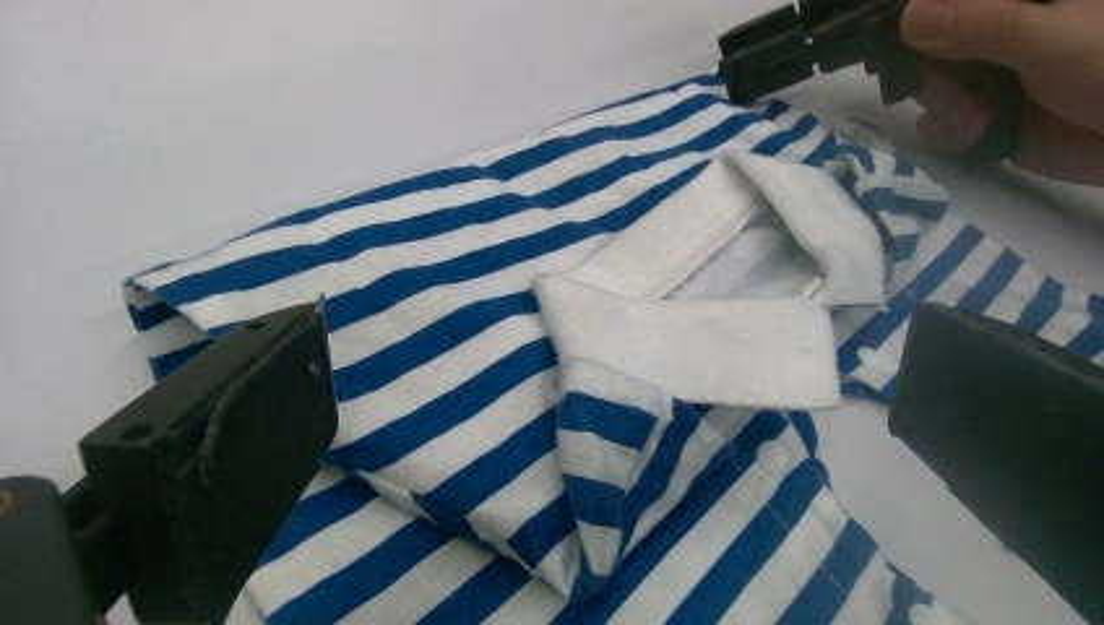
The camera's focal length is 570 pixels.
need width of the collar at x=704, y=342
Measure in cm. 11.0 cm
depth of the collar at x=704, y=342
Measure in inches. 6.8 in
